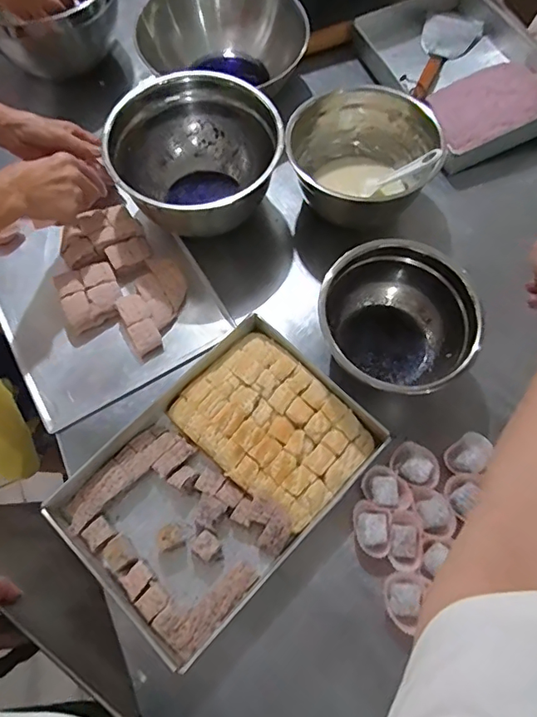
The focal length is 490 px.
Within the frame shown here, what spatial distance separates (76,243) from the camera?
2.076 ft

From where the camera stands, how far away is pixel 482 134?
681 mm

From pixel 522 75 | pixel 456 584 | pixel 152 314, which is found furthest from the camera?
pixel 522 75

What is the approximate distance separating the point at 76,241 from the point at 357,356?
391 mm

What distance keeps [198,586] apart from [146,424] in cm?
18.0

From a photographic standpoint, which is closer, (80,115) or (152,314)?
(152,314)

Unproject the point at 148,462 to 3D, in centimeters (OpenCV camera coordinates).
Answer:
(-13.1, 11.4, 53.2)

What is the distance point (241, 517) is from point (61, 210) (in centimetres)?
40.6

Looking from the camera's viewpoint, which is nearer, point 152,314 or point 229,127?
point 152,314

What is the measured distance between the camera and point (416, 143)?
642mm

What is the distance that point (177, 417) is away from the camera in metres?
0.55

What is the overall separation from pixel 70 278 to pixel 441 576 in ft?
1.75

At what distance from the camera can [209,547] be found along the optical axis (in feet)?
1.62

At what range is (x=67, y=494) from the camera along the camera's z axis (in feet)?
1.69

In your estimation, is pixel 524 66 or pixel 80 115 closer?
pixel 524 66

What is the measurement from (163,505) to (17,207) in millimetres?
353

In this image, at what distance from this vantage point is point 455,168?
0.71 metres

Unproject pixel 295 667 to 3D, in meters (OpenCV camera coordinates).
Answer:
(0.027, 0.314, 0.495)

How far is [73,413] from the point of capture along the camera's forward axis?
570 millimetres

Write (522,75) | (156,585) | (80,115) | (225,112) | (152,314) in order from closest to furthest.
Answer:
(156,585), (152,314), (225,112), (522,75), (80,115)

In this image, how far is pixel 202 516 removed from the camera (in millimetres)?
508

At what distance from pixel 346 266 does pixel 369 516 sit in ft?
0.89

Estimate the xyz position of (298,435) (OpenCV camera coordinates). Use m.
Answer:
(0.033, 0.084, 0.530)
